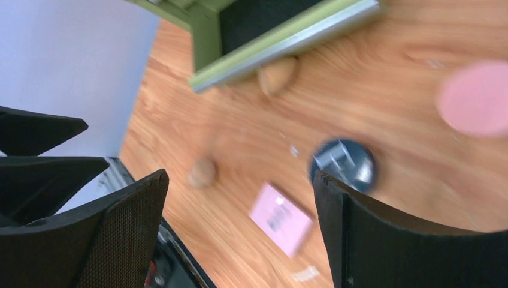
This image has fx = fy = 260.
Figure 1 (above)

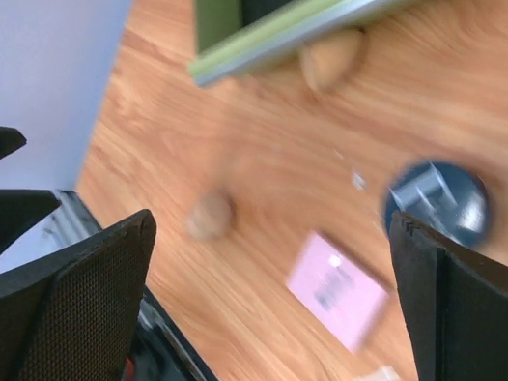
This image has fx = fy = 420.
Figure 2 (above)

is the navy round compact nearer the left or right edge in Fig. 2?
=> Right.
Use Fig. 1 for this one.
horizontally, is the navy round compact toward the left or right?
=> Right.
